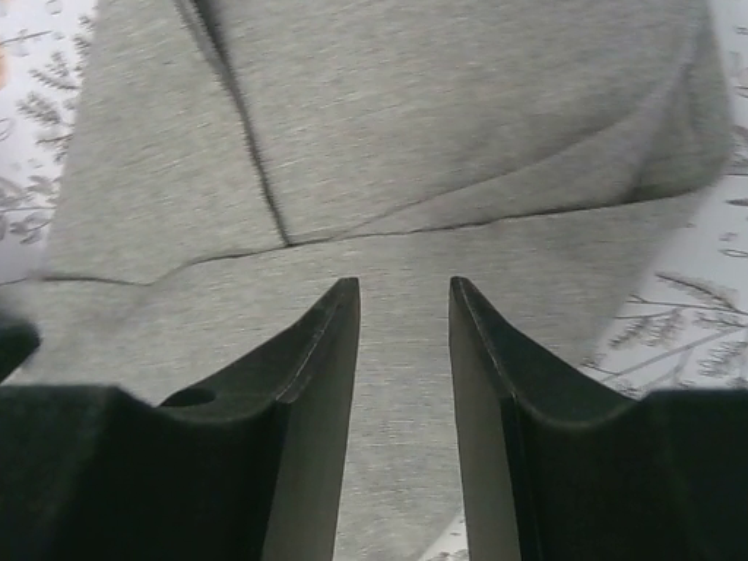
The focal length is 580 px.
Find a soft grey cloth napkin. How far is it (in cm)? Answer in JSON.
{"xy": [396, 75], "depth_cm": 19.7}
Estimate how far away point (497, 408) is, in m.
0.070
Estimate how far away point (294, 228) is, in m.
0.227
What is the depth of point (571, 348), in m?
0.204
